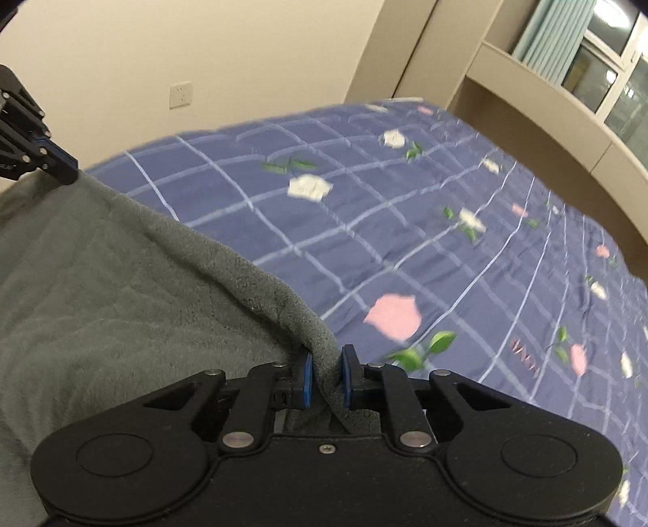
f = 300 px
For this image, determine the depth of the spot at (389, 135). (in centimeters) Approximately 47.9 cm.
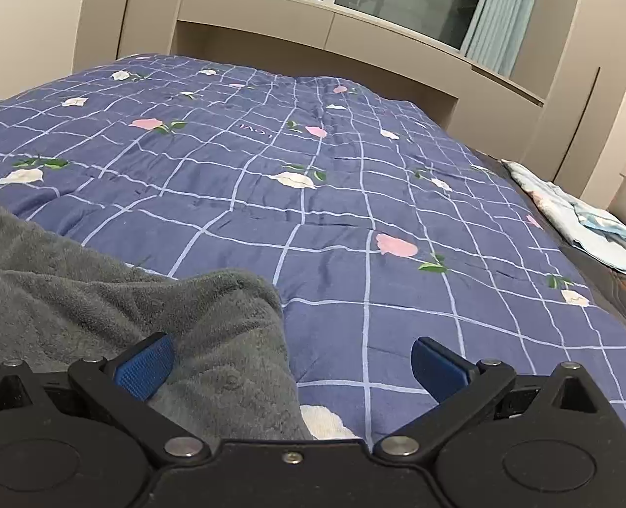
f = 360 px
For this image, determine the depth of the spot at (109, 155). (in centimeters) Approximately 33.4 cm.
